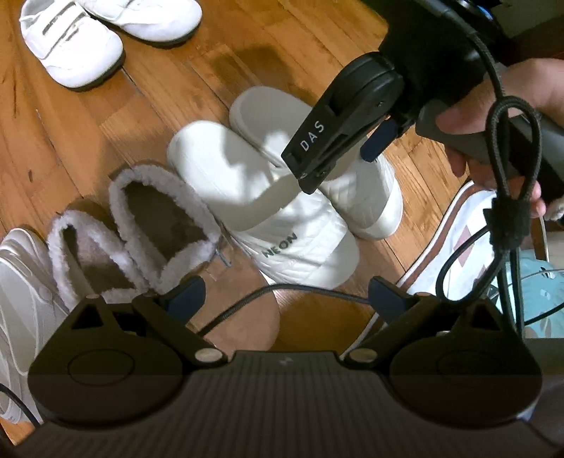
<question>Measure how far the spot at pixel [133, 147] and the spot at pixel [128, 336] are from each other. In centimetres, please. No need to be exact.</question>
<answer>28 cm.</answer>
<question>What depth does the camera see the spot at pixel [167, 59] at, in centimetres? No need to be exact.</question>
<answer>29 cm.</answer>
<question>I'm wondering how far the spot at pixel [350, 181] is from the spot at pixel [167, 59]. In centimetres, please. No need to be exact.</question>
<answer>30 cm.</answer>
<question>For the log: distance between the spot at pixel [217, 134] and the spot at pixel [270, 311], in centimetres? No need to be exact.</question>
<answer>23 cm.</answer>
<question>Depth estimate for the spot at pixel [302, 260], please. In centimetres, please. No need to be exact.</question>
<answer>26 cm.</answer>
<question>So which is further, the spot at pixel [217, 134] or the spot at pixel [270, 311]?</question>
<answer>The spot at pixel [270, 311].</answer>
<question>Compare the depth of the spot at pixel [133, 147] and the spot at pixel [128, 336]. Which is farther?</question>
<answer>The spot at pixel [133, 147].</answer>
